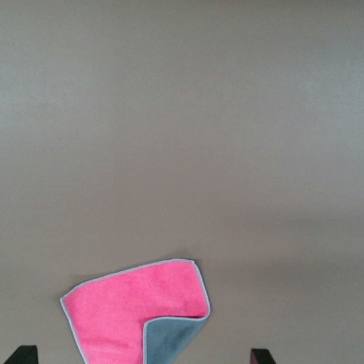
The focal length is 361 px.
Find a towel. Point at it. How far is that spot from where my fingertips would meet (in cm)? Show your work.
Where the fingertips would meet: at (147, 355), depth ≈ 16.4 cm
Towel: at (117, 325), depth ≈ 62.5 cm
Ahead = object depth - fingertip depth = 62.5 - 16.4 = 46.1 cm
Right of the fingertips ≈ -8.3 cm
Down from the fingertips ≈ 11.6 cm
Total distance = sqrt(ahead^2 + right^2 + down^2) = sqrt(46.1^2 + (-8.3)^2 + 11.6^2) = 48.3 cm
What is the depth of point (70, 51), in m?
0.520
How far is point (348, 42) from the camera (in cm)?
53.1
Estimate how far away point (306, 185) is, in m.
0.580
